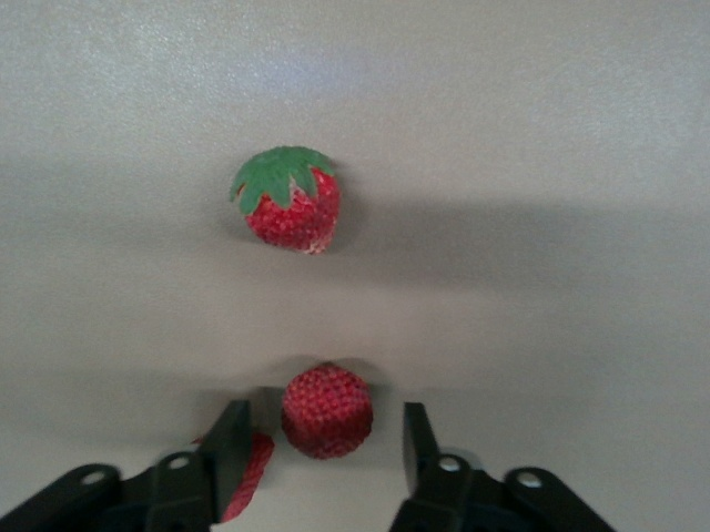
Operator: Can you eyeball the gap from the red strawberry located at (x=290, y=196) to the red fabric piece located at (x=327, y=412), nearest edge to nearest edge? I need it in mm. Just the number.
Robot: 44
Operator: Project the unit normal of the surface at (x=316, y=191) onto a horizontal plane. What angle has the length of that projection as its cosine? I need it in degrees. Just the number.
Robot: 44
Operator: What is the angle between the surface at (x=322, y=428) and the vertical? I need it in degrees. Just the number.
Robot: 83
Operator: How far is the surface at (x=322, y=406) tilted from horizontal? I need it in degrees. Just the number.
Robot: 28
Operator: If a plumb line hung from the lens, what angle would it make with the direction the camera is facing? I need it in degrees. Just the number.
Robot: 15
